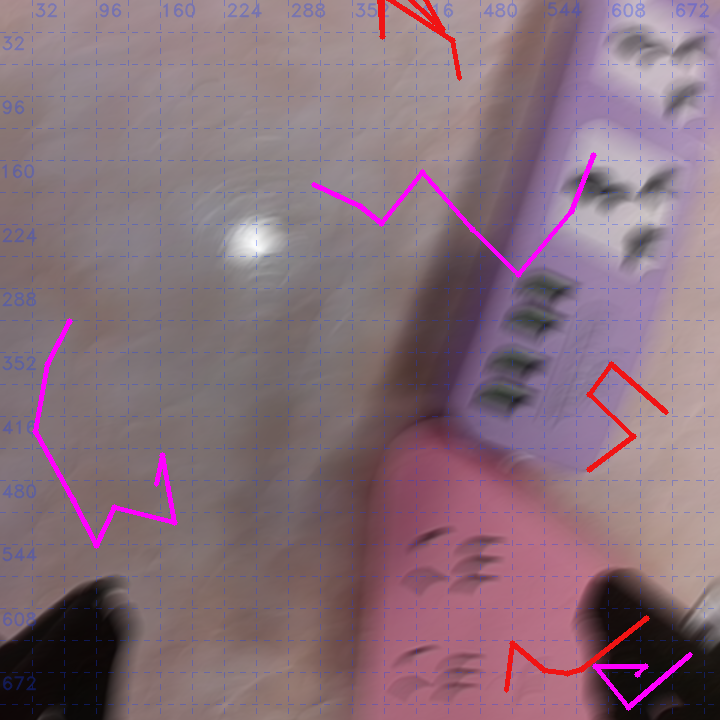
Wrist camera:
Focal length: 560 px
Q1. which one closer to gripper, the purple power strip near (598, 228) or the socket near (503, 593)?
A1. socket

